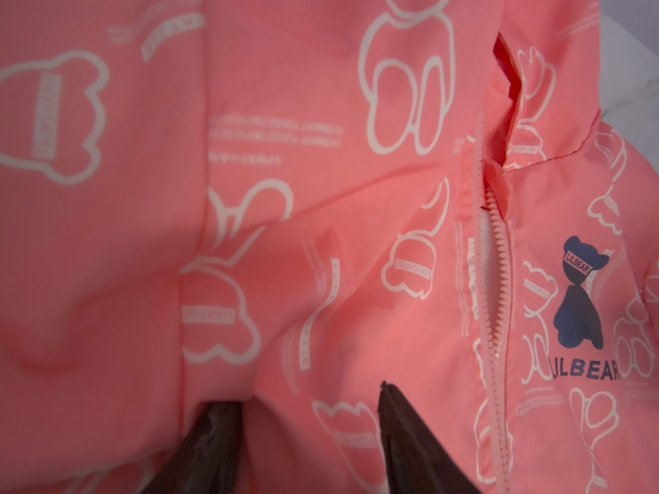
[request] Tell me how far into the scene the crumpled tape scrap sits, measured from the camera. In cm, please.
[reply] I don't see the crumpled tape scrap anywhere in the frame.
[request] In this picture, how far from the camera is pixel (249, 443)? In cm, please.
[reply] 8 cm.
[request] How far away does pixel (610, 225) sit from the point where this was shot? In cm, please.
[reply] 23 cm.
